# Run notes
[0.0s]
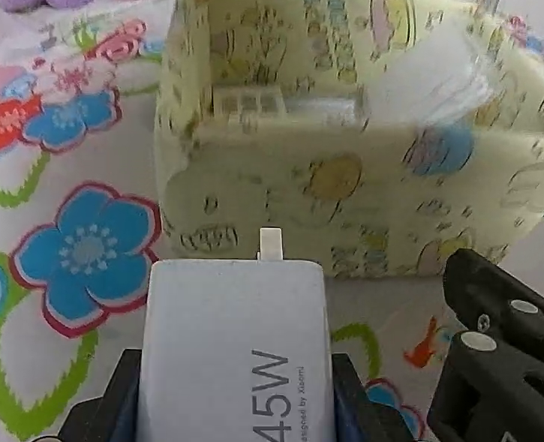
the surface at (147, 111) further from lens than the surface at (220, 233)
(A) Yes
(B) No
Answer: A
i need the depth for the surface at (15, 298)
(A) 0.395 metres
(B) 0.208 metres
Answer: B
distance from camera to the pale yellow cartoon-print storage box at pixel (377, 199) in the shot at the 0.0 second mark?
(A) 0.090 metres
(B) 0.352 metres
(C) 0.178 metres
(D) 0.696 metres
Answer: C
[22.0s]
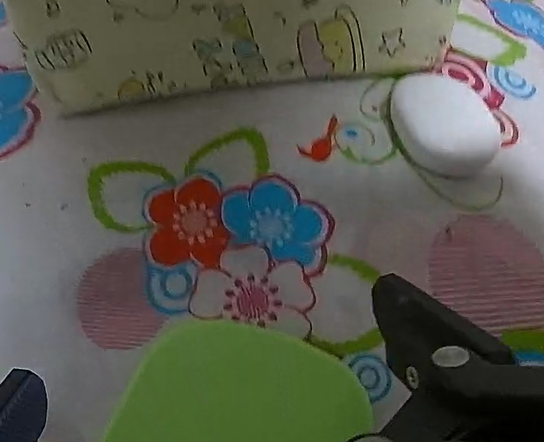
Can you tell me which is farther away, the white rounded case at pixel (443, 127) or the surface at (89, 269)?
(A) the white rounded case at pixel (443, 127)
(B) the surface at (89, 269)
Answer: A
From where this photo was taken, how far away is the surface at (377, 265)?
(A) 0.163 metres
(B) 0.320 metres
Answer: A
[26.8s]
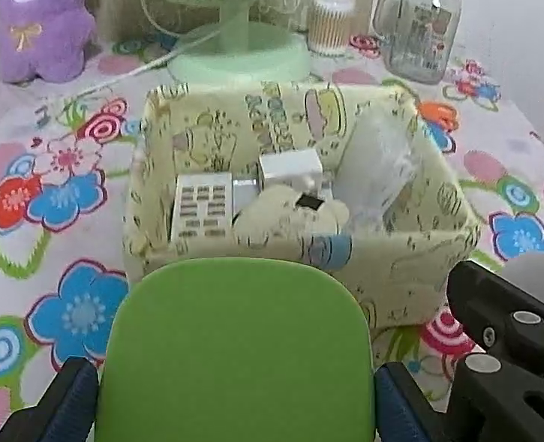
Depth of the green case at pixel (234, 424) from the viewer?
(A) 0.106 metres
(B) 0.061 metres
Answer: A
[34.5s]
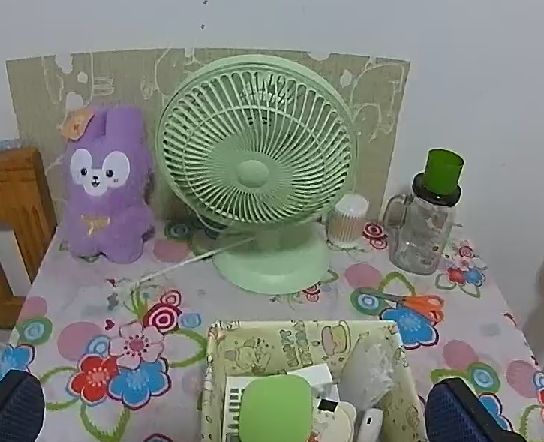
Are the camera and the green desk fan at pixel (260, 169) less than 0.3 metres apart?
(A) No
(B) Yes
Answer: A
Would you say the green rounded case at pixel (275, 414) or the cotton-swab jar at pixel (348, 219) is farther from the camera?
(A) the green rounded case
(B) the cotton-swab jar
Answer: B
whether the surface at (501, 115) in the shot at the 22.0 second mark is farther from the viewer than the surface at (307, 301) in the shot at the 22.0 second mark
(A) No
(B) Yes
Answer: B
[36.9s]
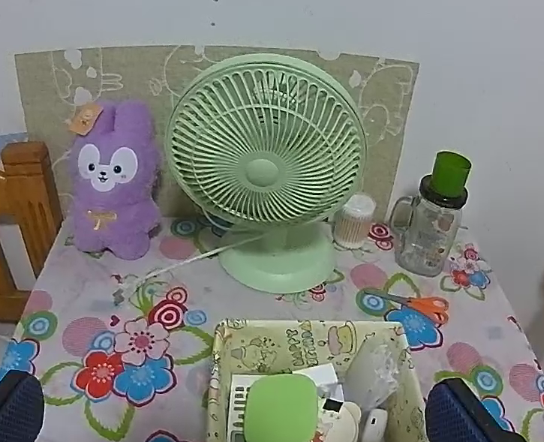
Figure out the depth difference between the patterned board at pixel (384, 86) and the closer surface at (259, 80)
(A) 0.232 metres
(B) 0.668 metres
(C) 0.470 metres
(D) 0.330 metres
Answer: A
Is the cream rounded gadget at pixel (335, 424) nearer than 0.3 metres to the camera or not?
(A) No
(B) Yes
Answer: A
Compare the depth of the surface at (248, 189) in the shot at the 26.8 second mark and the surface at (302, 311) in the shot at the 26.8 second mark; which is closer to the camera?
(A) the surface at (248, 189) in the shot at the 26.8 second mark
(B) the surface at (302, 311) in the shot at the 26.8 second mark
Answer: B
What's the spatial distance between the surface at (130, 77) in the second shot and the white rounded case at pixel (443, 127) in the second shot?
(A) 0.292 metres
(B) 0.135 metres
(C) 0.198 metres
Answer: B
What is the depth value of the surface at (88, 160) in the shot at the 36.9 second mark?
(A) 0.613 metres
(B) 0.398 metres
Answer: A
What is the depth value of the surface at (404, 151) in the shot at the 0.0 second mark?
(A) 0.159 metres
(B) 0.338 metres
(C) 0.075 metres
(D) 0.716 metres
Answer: A
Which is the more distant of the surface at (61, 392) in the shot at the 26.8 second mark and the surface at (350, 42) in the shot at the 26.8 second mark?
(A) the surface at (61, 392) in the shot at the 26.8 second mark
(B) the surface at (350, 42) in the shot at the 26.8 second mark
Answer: B
